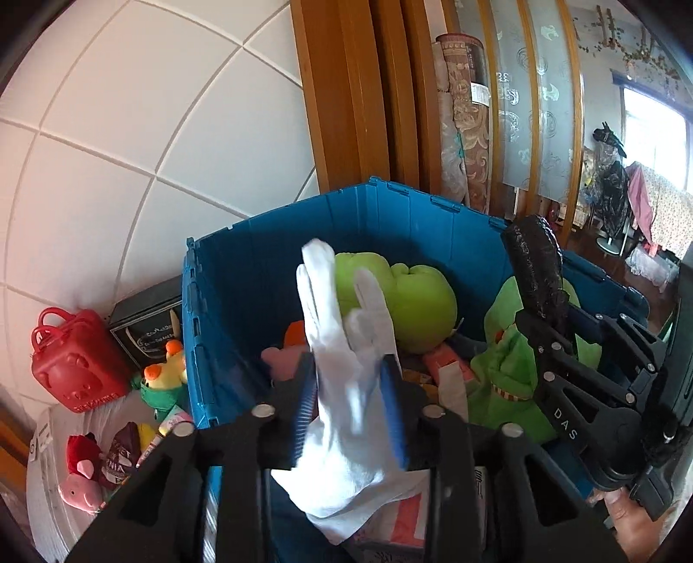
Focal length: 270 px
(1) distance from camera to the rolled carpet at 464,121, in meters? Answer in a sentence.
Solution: The estimated depth of the rolled carpet at 464,121 from the camera is 0.809 m.
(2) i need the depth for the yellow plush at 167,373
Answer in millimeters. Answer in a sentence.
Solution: The z-distance from the camera to the yellow plush at 167,373 is 438 mm.
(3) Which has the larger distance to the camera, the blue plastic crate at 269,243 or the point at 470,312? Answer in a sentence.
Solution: Of the two, the blue plastic crate at 269,243 and the point at 470,312, the farther is the blue plastic crate at 269,243.
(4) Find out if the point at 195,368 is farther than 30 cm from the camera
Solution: no
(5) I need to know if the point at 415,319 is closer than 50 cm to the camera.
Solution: yes
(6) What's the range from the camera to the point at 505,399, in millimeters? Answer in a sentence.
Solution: The distance between the lens and the point at 505,399 is 239 mm.
